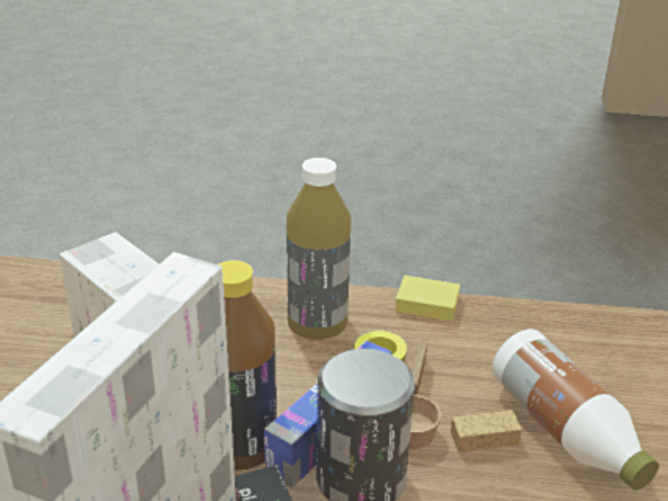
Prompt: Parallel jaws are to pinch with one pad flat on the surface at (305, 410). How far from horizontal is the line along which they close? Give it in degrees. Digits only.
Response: 90

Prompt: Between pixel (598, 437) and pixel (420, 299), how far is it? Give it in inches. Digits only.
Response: 10.2

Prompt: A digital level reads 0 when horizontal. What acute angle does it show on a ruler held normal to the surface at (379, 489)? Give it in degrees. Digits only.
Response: 0

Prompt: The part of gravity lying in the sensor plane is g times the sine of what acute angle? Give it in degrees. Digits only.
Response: 57

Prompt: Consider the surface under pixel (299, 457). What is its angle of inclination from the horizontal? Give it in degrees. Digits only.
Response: 90

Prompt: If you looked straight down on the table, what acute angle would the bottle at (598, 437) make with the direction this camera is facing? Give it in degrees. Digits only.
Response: 28

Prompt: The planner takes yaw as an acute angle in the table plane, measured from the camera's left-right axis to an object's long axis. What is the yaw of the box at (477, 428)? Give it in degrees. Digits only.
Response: 9

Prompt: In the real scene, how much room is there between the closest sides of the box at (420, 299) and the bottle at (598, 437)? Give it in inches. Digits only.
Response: 4.1

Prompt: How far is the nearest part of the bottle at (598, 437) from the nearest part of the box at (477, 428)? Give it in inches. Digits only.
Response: 0.4

